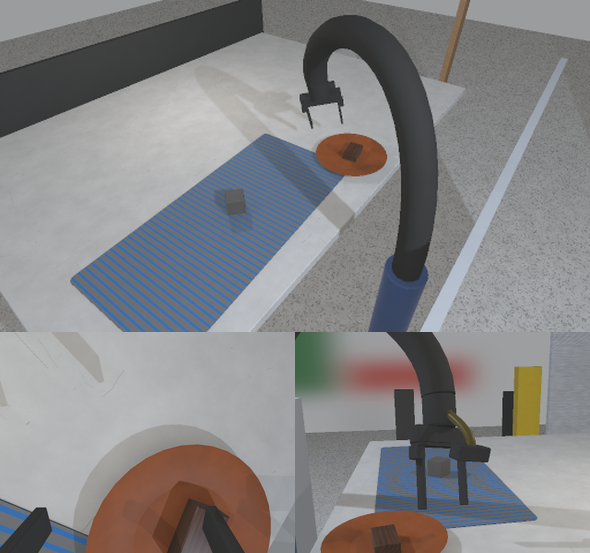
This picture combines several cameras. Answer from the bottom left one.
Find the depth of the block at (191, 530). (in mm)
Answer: The block at (191, 530) appears at a camera distance of 152 mm.
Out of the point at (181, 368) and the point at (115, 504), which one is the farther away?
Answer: In this photo, of the point at (181, 368) and the point at (115, 504), the more distant one is the point at (181, 368).
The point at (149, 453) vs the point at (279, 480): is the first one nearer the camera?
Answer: Yes
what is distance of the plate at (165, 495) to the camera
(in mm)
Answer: By my estimate, the plate at (165, 495) is 167 mm from the camera.
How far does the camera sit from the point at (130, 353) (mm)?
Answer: The camera is separated from the point at (130, 353) by 156 mm.
